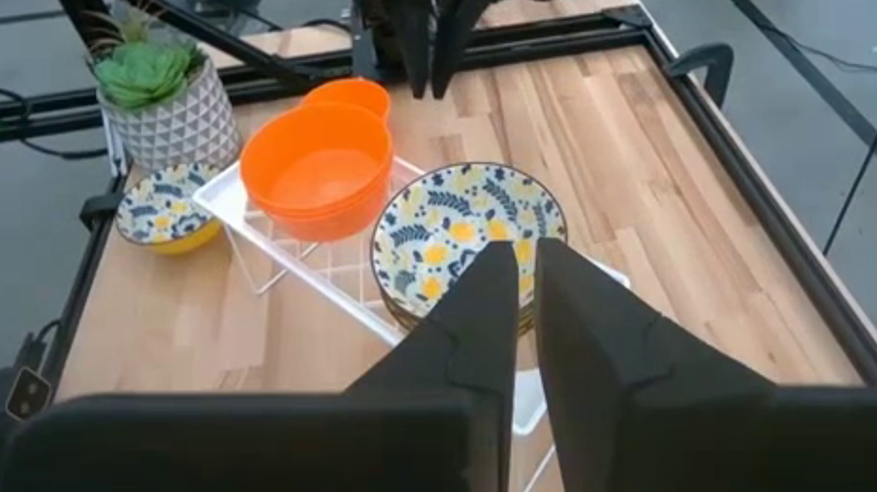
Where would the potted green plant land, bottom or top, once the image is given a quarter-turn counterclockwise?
bottom
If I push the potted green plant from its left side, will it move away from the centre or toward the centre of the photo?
toward the centre
